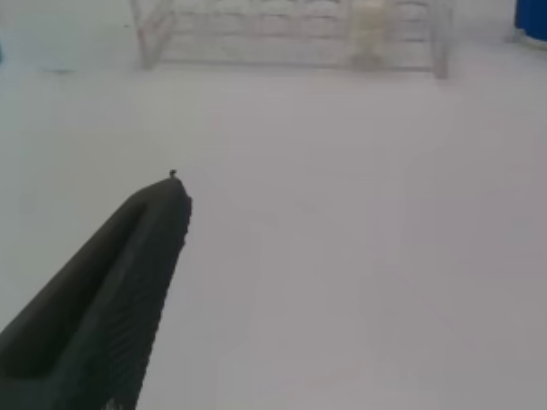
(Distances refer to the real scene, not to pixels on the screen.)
Between the spot at (199, 11) and the spot at (298, 327), the distance is 31.3 centimetres.
Checking the spot at (298, 327) against the spot at (154, 47), the farther from the camera turns out to be the spot at (154, 47).
The camera is separated from the spot at (199, 11) by 49.4 centimetres.
Of the spot at (242, 176) and the spot at (537, 369), the camera is farther from the spot at (242, 176).
